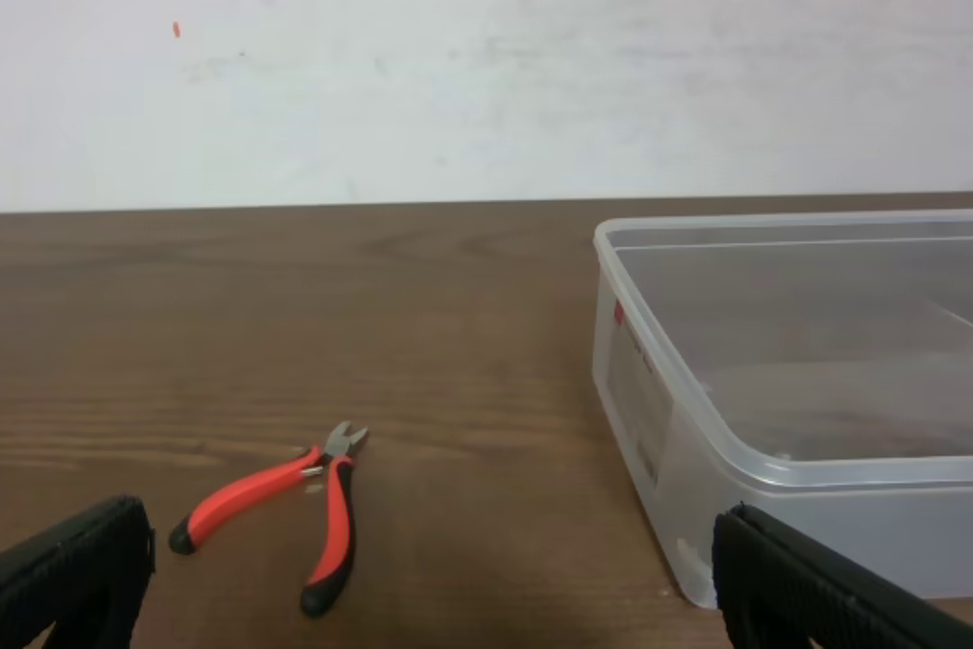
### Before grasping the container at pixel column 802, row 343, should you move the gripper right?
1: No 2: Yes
2

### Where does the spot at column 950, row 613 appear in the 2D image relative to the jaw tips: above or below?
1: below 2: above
1

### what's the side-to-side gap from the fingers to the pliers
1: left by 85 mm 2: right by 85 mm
1

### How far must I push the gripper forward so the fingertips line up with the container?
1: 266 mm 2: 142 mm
1

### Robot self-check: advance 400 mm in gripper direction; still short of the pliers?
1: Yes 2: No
2

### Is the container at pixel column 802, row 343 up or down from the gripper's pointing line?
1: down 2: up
1

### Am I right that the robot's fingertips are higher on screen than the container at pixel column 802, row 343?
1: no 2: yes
1

